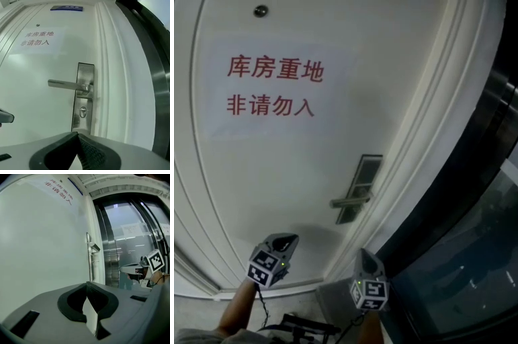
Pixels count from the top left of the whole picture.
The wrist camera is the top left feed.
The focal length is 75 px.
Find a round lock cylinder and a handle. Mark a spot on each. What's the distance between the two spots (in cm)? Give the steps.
Round lock cylinder: pixel (83, 112), depth ≈ 25.8 cm
Handle: pixel (66, 85), depth ≈ 21.9 cm
Gap in the image plane ≈ 10.4 cm
Depth gap = 25.8 − 21.9 = 3.9 cm
Total distance = √(gap in the image plane² + depth gap²) = √(10.4² + 3.9²) = 11.1 cm
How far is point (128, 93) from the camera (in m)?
0.24
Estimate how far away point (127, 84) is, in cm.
24.3
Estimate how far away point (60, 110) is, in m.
0.27
